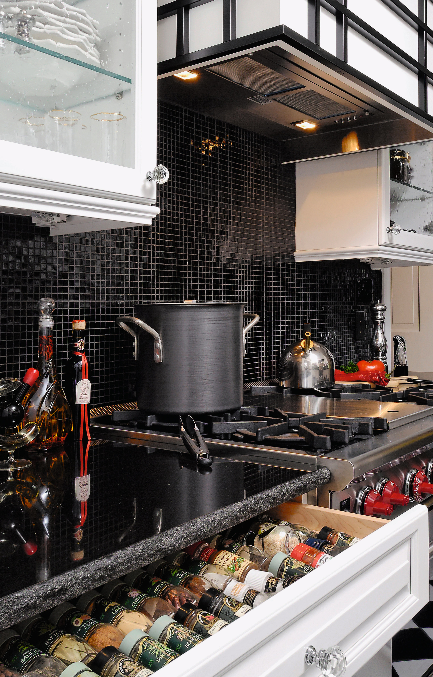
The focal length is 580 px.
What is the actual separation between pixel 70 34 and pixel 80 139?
0.20 m

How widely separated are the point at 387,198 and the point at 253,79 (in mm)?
858

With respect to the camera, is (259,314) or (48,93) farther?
(259,314)

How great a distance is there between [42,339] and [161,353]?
26 cm

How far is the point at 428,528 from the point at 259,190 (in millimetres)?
1485

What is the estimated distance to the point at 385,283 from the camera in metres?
3.11

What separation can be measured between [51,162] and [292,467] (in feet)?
2.35

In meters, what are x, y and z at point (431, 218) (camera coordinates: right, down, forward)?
(0.93, -0.52, 2.53)

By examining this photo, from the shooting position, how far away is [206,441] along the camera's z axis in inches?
50.7

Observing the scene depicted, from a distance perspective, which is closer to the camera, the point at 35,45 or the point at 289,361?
the point at 35,45

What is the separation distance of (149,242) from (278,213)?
2.48 feet

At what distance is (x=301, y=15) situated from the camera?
4.43 ft

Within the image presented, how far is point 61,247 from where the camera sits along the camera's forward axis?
145cm

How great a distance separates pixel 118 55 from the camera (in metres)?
1.19

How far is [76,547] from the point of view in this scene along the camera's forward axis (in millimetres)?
720

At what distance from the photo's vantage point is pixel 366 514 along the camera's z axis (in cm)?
120

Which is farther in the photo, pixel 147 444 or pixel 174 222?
pixel 174 222

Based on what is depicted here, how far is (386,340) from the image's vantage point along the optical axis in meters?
2.85

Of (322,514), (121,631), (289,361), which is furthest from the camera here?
(289,361)

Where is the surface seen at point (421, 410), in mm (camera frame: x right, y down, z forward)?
(575, 203, 1631)

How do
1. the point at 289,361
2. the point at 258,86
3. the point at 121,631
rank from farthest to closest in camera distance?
the point at 289,361 > the point at 258,86 > the point at 121,631

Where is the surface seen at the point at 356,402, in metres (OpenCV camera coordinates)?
(0.43, 0.20, 1.77)

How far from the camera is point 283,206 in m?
2.32
